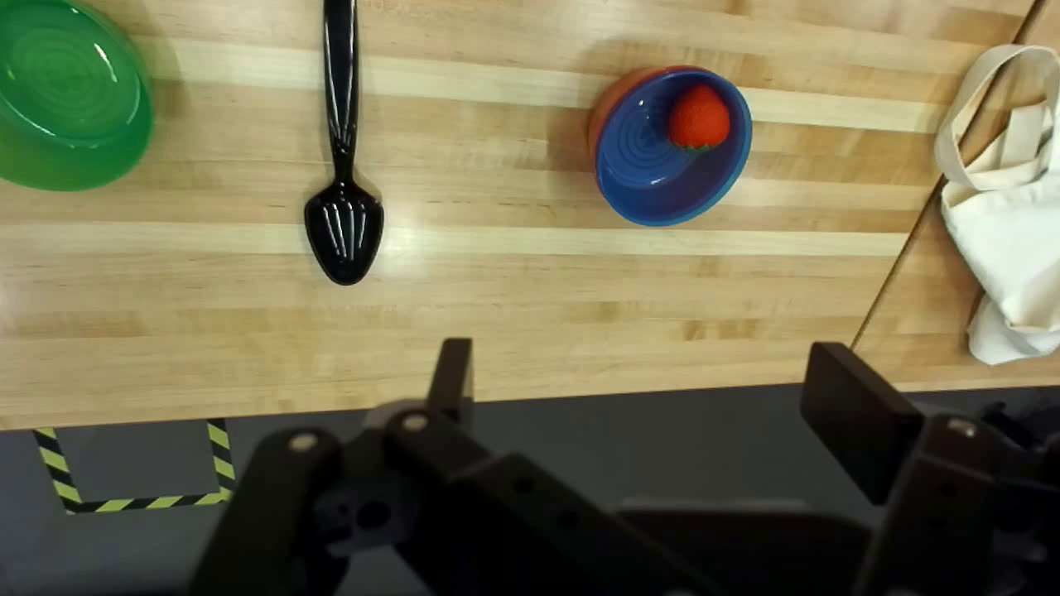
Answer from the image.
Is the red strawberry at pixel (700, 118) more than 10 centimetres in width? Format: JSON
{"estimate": false}

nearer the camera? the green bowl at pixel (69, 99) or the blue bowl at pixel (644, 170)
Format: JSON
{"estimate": "green bowl"}

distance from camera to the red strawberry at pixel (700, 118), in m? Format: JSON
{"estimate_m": 0.434}

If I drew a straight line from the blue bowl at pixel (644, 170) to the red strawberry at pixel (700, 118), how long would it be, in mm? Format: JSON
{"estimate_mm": 69}

